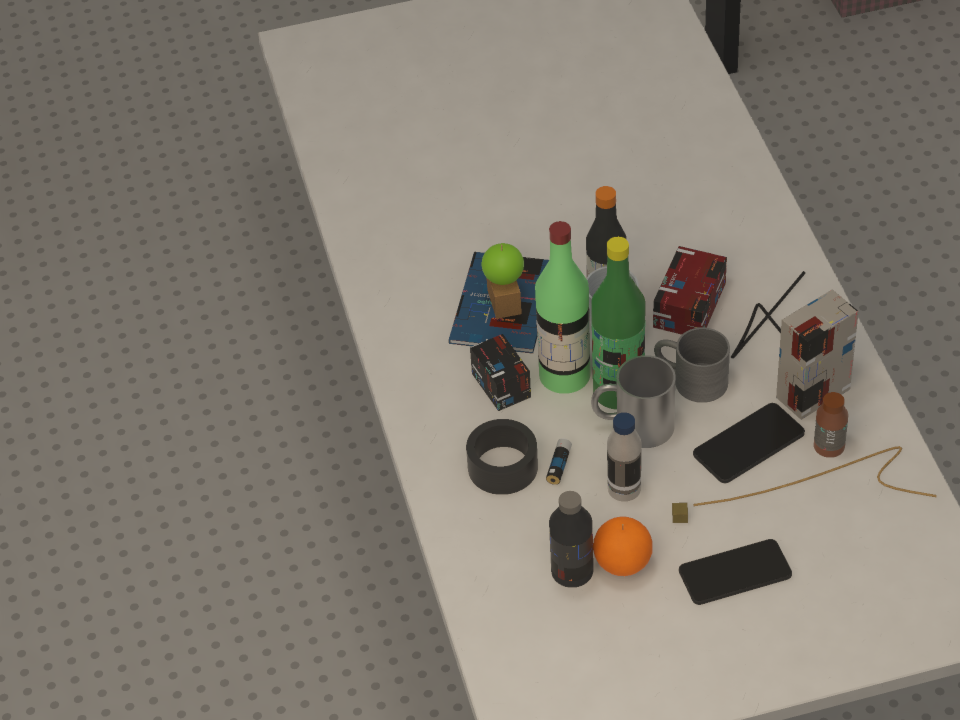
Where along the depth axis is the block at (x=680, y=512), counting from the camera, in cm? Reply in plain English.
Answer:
Roughly 312 cm from the viewpoint.
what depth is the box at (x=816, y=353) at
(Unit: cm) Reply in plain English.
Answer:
I'd say 316 cm.
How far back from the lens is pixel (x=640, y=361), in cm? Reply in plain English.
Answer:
It's roughly 321 cm from the lens.
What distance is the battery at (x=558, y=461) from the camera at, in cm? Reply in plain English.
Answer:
319 cm or so.
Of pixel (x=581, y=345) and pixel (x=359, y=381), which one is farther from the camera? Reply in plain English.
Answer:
Pixel (x=359, y=381), by depth.
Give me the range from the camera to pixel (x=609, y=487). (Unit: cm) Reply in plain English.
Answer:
316 cm.
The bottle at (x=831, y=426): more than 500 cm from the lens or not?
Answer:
no
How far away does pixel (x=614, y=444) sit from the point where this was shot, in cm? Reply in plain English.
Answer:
The depth is 309 cm.
